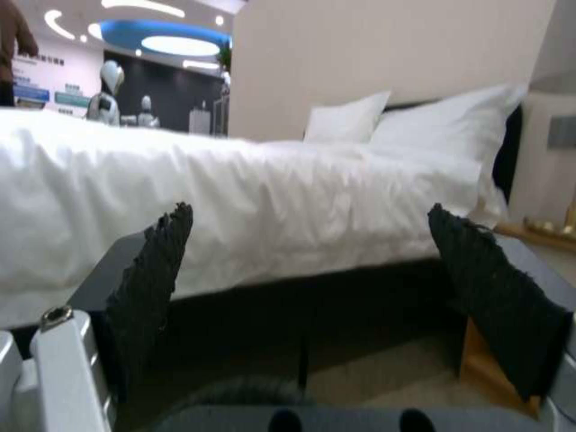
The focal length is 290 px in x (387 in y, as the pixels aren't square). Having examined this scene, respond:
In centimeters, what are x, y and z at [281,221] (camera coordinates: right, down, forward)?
(-1.8, 0.6, 63.5)

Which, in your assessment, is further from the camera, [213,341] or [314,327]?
[314,327]

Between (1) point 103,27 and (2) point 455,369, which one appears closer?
(2) point 455,369

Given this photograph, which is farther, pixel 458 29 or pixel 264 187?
pixel 458 29

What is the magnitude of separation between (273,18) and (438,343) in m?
2.90

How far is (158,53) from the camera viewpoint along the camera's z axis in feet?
18.74

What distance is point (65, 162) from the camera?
1.443 ft

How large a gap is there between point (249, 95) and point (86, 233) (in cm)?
341.0

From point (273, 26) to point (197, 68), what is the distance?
3.15m

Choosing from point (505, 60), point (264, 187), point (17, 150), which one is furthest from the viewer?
point (505, 60)

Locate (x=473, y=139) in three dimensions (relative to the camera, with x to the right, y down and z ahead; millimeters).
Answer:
(756, -240, 1190)

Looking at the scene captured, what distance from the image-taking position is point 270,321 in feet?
2.39

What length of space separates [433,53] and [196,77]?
517.8 cm

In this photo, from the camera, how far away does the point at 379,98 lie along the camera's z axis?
1.79 meters

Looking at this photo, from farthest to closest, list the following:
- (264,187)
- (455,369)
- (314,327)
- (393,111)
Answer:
1. (393,111)
2. (455,369)
3. (314,327)
4. (264,187)

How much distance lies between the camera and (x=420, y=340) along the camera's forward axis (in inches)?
49.24

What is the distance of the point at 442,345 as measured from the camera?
1227 millimetres

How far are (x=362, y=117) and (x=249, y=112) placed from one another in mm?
2186

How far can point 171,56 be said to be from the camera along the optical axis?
18.796ft

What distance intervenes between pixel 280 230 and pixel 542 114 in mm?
1239

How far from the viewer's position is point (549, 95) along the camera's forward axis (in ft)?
3.83

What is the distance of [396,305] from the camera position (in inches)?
37.82

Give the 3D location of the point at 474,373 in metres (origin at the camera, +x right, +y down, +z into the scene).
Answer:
(0.640, 0.406, 1.000)
